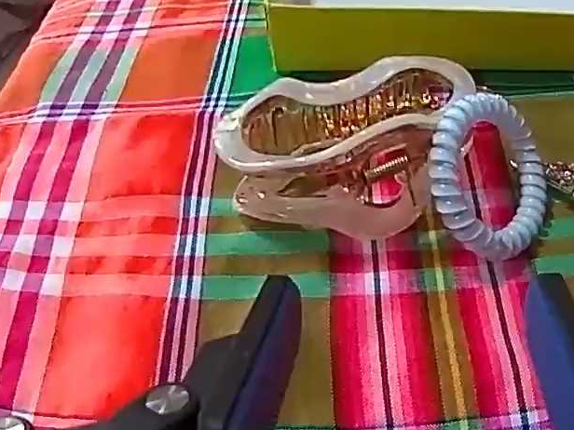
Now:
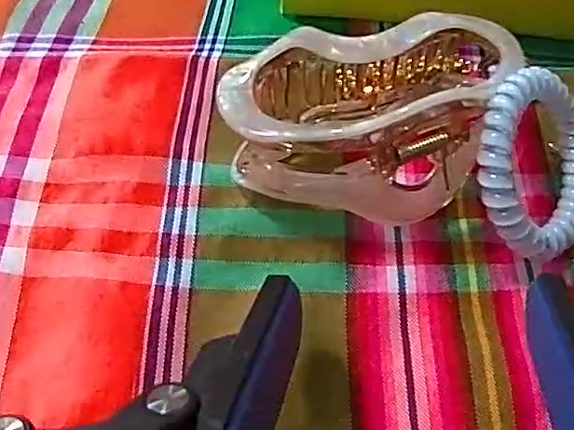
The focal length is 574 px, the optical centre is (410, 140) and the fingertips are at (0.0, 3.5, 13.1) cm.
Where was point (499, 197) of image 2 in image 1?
[450, 203]
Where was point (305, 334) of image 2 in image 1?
[303, 334]
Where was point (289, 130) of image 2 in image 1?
[269, 161]
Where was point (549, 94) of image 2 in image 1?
[496, 115]
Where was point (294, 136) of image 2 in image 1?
[273, 164]
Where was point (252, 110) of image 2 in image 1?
[242, 149]
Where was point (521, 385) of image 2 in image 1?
[482, 368]
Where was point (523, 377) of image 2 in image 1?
[484, 361]
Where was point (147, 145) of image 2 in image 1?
[163, 186]
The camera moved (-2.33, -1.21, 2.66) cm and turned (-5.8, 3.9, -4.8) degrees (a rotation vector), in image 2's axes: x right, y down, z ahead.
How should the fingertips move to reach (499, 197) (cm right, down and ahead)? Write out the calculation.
In image 1: (450, 203)
Lens distortion: small
With the camera's turn undone = (450, 203) rotated by (5.8, -3.9, 4.8) degrees = (408, 146)
Shift in x = 408 - 499 = -91 px
Pixels from centre = 408 - 410 = -2 px
Depth = (focal length · move right - pixels from centre · move ahead) / shift = (574 · (-2.33) - (-2) · 2.66) / (-91) = (-1337.42 - (-5.32)) / (-91) = -1332.1 / (-91) = 14.6 cm
Right of the camera = (x - centre x) · depth / focal length = (499 - 410) · 14.6 / 574 = 2.3 cm
Down from the camera = (y - centre y) · depth / focal length = (197 - 140) · 14.6 / 574 = 1.4 cm
From the fingertips = (right, down, depth) - fingertips = (2.3, 1.4, 14.6) - (0.0, 3.5, 13.1) = (2.3, -2.1, 1.5) cm
Is that point where the fingertips would close? no
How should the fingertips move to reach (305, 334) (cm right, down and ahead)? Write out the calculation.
In image 1: (303, 334)
Lens distortion: large, but it mostly cancels out here
With the camera's turn undone = (303, 334) rotated by (5.8, -3.9, 4.8) degrees = (252, 263)
Shift in y = 263 - 334 = -71 px
Pixels from centre = 263 - 140 = 123 px
Depth = (focal length · move down - pixels from centre · move ahead) / shift = (574 · (-1.21) - 123 · 2.66) / (-71) = (-694.54 - 327.18) / (-71) = -1021.72 / (-71) = 14.4 cm
Right of the camera ≈ -2.8 cm
Down from the camera ≈ 5.1 cm
From the fingertips = (right, down, depth) - fingertips = (-2.8, 5.1, 14.4) - (0.0, 3.5, 13.1) = (-2.8, 1.6, 1.3) cm
Is that point where the fingertips would close? no
